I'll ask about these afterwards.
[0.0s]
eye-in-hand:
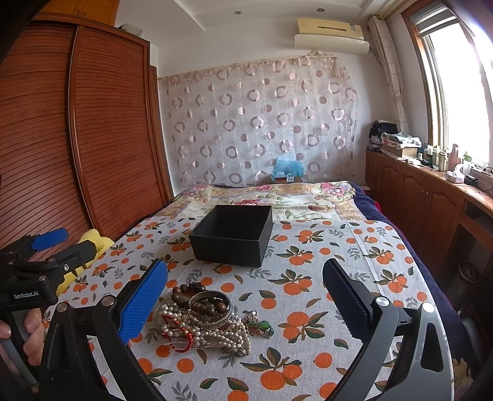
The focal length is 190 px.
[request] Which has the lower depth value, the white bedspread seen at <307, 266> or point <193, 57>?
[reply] The white bedspread seen at <307, 266>
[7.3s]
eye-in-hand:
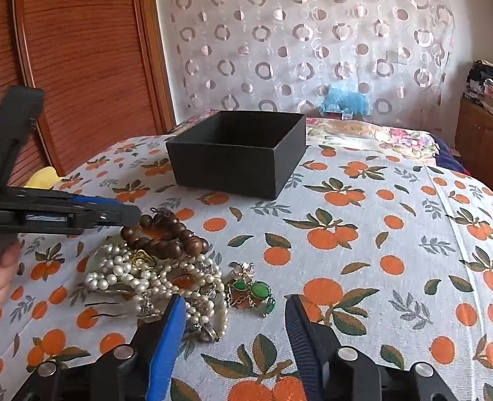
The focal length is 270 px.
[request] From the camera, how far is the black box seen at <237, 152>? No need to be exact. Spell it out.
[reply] Twenty-five centimetres
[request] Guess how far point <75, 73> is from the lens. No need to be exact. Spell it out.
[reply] Eighty-three centimetres
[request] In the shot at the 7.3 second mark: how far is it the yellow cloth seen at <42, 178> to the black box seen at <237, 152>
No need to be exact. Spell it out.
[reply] Sixty-four centimetres
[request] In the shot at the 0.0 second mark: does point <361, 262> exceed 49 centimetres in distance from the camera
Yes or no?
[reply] No
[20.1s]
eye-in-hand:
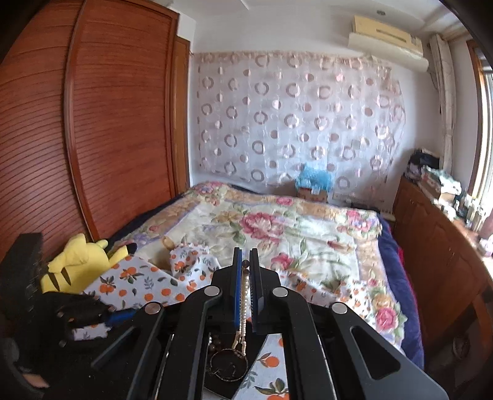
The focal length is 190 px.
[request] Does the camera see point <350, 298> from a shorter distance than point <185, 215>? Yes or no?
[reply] Yes
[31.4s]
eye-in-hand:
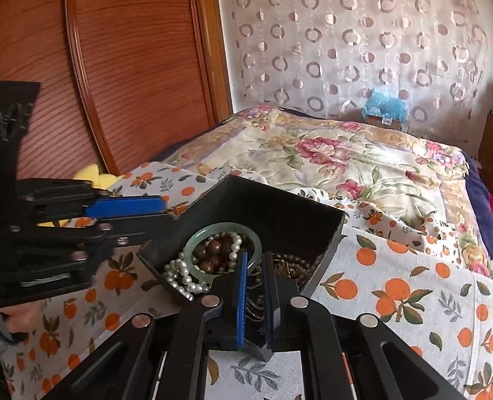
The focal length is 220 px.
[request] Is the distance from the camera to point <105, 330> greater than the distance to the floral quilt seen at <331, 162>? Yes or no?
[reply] No
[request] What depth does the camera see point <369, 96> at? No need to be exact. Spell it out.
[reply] One hundred fifty-two centimetres
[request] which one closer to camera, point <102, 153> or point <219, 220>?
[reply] Point <219, 220>
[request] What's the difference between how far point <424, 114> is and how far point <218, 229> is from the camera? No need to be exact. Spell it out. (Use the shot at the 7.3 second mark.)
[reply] One hundred forty-two centimetres
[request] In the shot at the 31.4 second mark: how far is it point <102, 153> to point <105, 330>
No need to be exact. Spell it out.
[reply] Eighty-two centimetres
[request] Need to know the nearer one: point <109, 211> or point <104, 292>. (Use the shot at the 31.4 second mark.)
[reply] Point <109, 211>
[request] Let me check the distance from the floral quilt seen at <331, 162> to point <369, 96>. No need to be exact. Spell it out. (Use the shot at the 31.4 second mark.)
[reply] One hundred eighteen centimetres
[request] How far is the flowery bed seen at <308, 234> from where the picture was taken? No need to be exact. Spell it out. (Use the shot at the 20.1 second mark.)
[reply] One hundred two centimetres
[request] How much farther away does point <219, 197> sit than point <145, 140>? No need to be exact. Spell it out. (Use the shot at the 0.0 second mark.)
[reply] Twenty-nine centimetres
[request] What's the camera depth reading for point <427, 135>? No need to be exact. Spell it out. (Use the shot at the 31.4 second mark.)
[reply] One hundred thirty-four centimetres
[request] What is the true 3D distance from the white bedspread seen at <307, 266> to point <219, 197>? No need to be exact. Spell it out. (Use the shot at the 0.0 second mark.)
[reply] One hundred twenty-three centimetres
